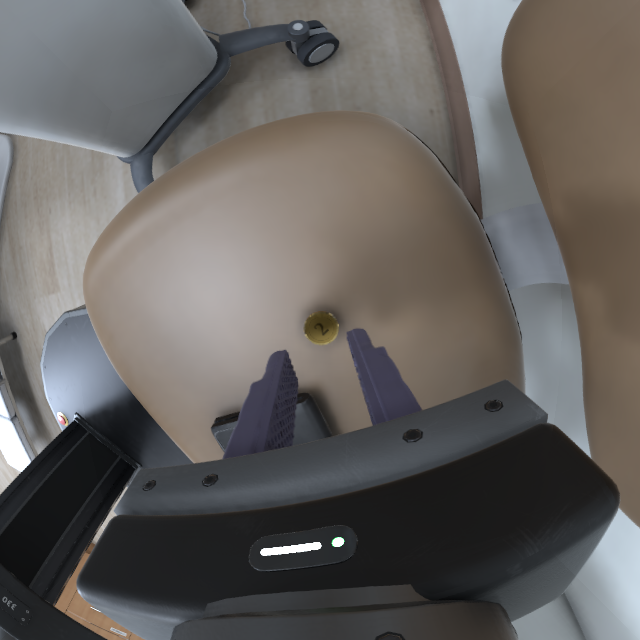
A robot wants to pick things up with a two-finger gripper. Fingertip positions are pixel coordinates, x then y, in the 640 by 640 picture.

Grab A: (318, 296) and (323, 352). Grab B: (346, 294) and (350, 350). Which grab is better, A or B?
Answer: A

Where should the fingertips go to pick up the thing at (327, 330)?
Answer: [[288, 326], [353, 325]]

